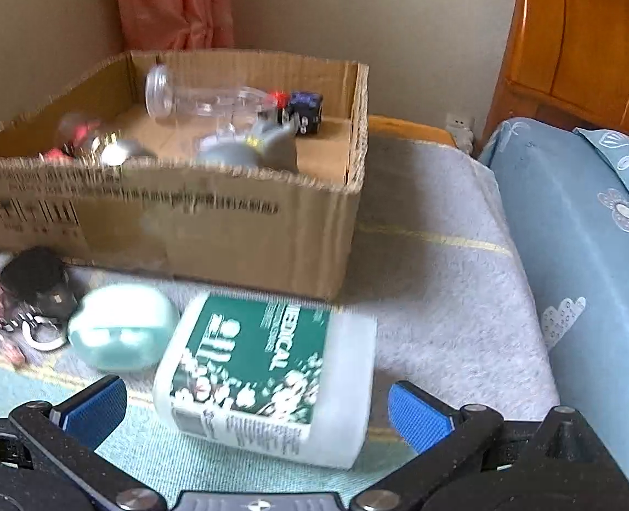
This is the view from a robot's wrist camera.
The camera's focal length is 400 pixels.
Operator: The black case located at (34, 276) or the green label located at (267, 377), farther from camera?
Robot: Checking the black case located at (34, 276) against the green label located at (267, 377), the farther from the camera turns out to be the black case.
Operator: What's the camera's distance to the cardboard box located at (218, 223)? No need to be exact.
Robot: The z-distance from the camera to the cardboard box located at (218, 223) is 20 centimetres.
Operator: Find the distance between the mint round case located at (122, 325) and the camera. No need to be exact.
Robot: The mint round case located at (122, 325) is at a depth of 18 centimetres.
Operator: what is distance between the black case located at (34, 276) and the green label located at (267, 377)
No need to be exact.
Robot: In the real scene, the black case located at (34, 276) and the green label located at (267, 377) are separated by 15 centimetres, point to point.
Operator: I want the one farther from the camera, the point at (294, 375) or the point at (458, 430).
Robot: Measured from the camera, the farther of the point at (294, 375) and the point at (458, 430) is the point at (294, 375).
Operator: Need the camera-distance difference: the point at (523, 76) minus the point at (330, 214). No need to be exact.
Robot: Measured from the camera, the point at (523, 76) sits behind the point at (330, 214) by 62 centimetres.
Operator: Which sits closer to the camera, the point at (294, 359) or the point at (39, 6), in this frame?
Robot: Of the point at (294, 359) and the point at (39, 6), the camera is closer to the point at (294, 359).
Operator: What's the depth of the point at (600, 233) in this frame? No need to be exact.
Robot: The point at (600, 233) sits 55 centimetres from the camera.
